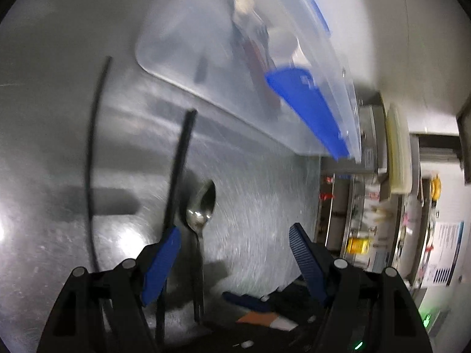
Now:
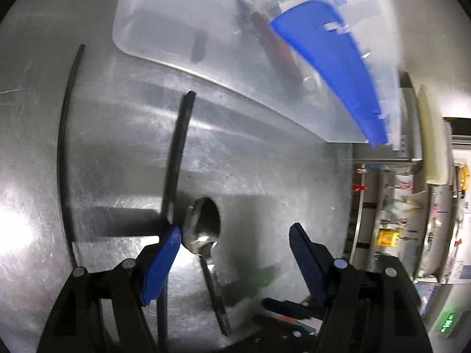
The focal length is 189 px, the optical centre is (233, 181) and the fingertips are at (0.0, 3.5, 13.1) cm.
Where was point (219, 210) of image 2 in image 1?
[216, 197]
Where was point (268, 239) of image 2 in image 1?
[245, 234]
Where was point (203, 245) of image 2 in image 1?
[203, 222]
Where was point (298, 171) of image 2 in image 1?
[271, 178]
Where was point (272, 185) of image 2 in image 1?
[250, 188]
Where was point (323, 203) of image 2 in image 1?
[293, 207]
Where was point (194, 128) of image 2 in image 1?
[193, 138]
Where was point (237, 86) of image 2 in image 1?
[228, 105]
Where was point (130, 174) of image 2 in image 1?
[144, 171]
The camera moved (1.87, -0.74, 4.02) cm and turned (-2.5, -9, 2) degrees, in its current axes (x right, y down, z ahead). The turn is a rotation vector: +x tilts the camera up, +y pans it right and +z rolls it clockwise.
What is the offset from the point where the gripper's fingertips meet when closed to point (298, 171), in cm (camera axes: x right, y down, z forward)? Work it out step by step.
In image 1: (271, 178)
Lens distortion: small
Without the rotation = (271, 178) rotated by (2.5, 9, -2) degrees = (303, 167)
Shift in x = 303 - 298 = 5 px, too small to triangulate
Estimated depth: about 25.6 cm
Right of the camera: about 9.3 cm
Down from the camera: about -1.4 cm
From the fingertips = (right, down, depth) - fingertips = (9.3, -1.4, 25.6) - (0.0, 3.5, 13.1) = (9.3, -4.9, 12.5) cm
Between the fingers? no
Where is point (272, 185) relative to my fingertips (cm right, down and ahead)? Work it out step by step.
In image 1: (250, 188)
Lens distortion: small
Without the rotation = (250, 188) rotated by (2.5, 9, -2) degrees = (281, 179)
Shift in x = 281 - 272 = 9 px, too small to triangulate
Estimated depth: about 21.5 cm
Right of the camera: about 4.6 cm
Down from the camera: about 0.4 cm
From the fingertips = (right, down, depth) - fingertips = (4.6, 0.4, 21.5) - (0.0, 3.5, 13.1) = (4.6, -3.1, 8.4) cm
Between the fingers? no
